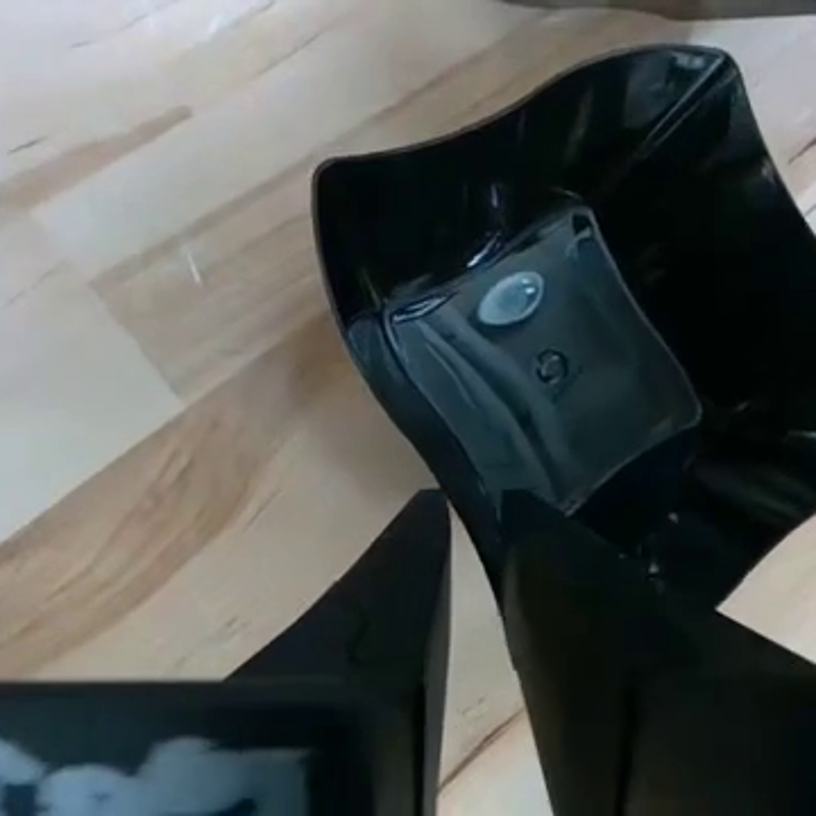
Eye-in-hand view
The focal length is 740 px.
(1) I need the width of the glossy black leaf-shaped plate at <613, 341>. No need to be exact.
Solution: 8 cm.
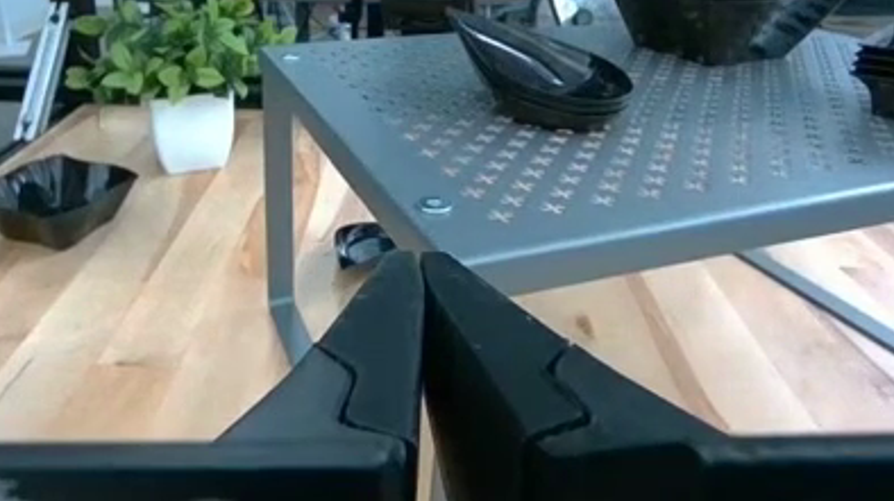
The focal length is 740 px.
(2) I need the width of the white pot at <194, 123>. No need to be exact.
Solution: 6 cm.
